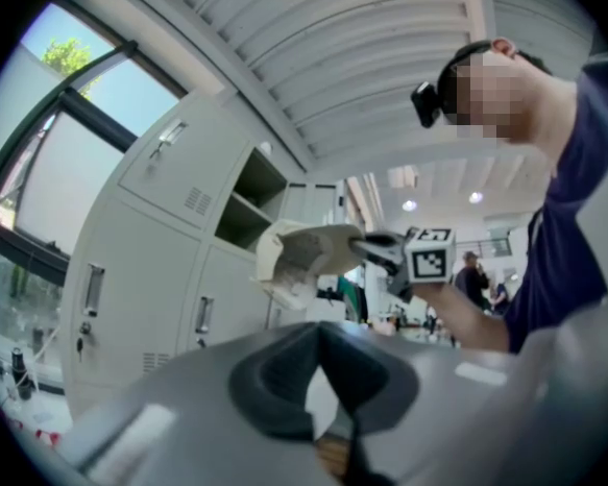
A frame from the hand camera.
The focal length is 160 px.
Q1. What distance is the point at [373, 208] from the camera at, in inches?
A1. 199.0 inches

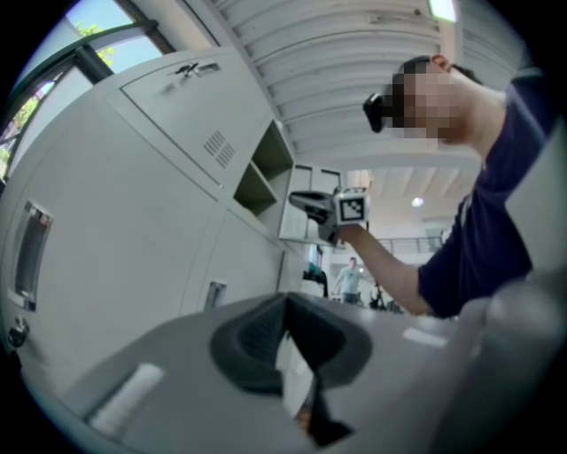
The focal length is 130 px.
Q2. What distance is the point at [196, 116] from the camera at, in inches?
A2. 7.3 inches

